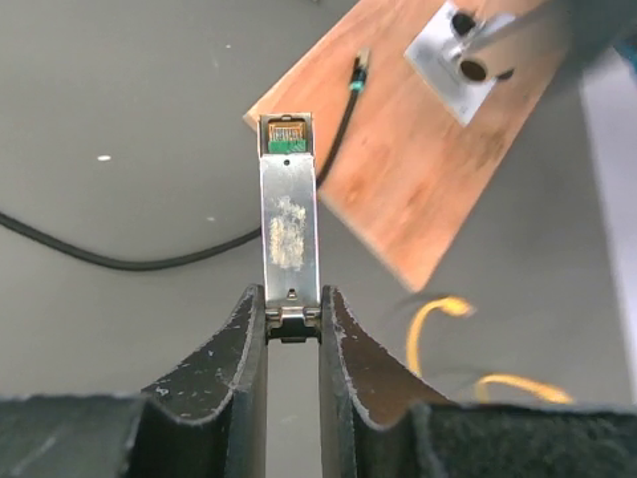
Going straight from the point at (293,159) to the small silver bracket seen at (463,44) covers seventeen inches.
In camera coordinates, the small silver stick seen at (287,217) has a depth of five inches.
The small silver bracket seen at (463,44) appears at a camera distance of nineteen inches.
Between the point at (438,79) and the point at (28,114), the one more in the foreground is the point at (28,114).
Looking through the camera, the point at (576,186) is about twenty-four inches away.
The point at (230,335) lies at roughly four inches from the camera.
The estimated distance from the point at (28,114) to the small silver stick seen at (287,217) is twelve inches.
